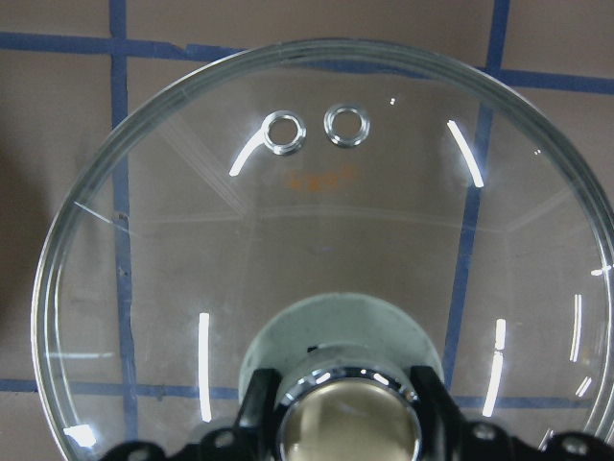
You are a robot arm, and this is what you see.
The camera is separated from point (23, 289) by 30.8 cm.
Of point (473, 321) and point (203, 35), the shallower in depth is point (203, 35).
distance from point (473, 321) to point (23, 289) is roughly 32.5 cm
Comparing how far point (556, 158) and point (133, 108) are from the camera, the farther is point (133, 108).
Point (10, 348) is at a depth of 31.7 cm.
The depth at point (432, 157) is 28.5 cm.
